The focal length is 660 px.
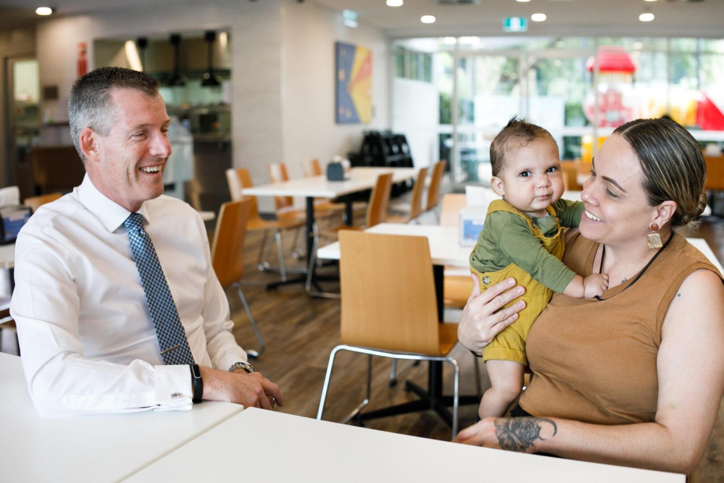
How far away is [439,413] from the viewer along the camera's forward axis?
3064 mm

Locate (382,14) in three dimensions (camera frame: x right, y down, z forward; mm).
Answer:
(340, -3756, 11000)

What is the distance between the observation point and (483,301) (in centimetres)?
168

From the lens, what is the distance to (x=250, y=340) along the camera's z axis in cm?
422

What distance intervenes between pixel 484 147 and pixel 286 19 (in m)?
5.00

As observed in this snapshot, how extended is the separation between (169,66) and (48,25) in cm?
198

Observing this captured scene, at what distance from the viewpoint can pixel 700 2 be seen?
958 cm

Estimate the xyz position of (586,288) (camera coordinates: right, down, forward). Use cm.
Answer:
(49, 10, 146)

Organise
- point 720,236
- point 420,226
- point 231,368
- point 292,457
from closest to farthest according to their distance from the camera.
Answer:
point 292,457, point 231,368, point 420,226, point 720,236

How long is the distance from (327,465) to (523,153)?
1028mm

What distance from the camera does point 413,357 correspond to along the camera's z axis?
2.57 metres

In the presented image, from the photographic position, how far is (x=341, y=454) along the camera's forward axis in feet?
3.62

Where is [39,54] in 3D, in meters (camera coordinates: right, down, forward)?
(-5.36, -3.10, 11.04)

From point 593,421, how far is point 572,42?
1258 cm

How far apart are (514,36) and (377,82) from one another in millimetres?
2750

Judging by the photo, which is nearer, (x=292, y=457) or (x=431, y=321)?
(x=292, y=457)

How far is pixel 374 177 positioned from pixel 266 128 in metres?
3.44

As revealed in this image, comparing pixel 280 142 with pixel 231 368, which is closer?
pixel 231 368

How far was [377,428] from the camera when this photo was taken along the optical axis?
3.02m

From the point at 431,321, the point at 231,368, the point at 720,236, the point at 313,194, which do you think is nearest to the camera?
the point at 231,368

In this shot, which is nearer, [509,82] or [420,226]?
[420,226]

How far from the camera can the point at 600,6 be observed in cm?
1014

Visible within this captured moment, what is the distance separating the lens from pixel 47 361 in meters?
1.32
